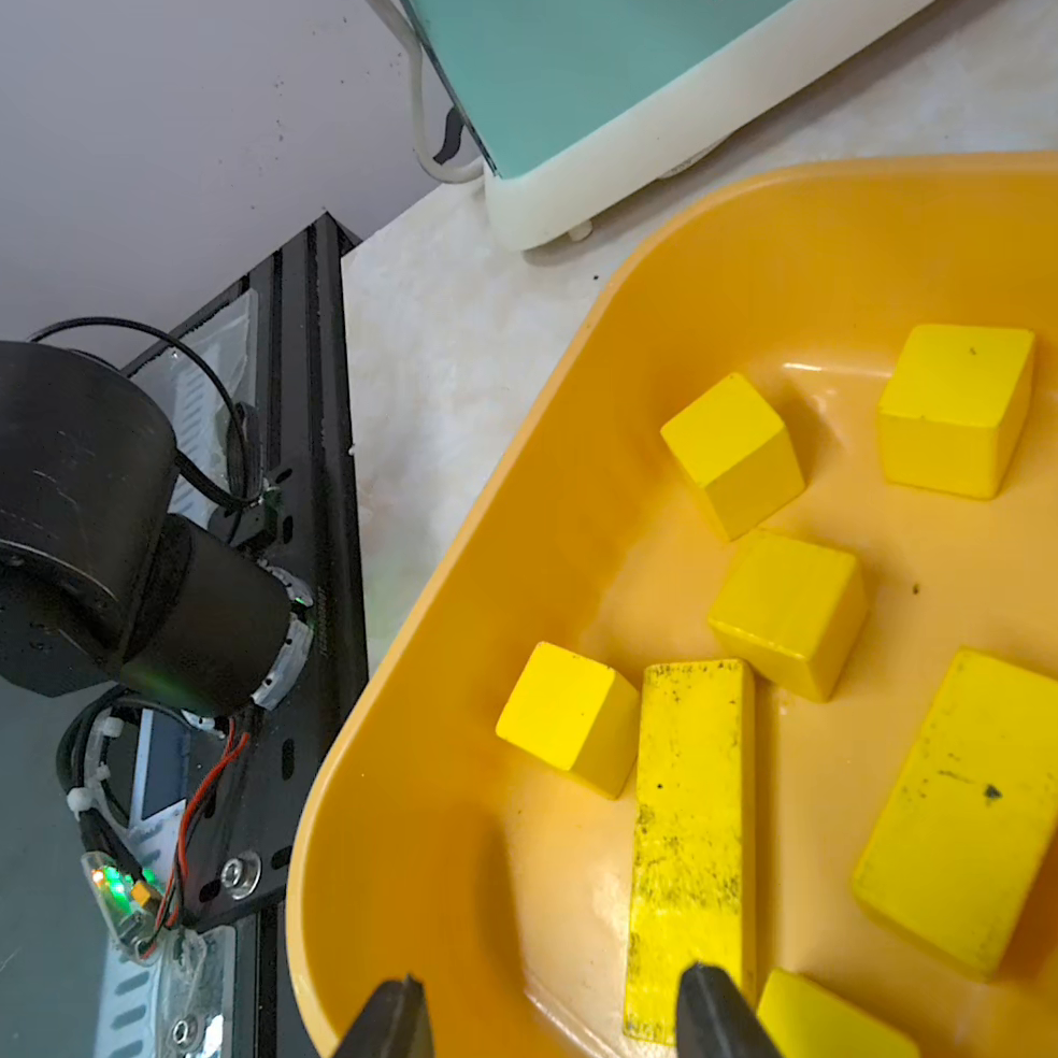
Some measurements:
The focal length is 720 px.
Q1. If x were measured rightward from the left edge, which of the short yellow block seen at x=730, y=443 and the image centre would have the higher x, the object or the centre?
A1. The object.

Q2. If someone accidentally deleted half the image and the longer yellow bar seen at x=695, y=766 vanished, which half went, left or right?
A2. Right.

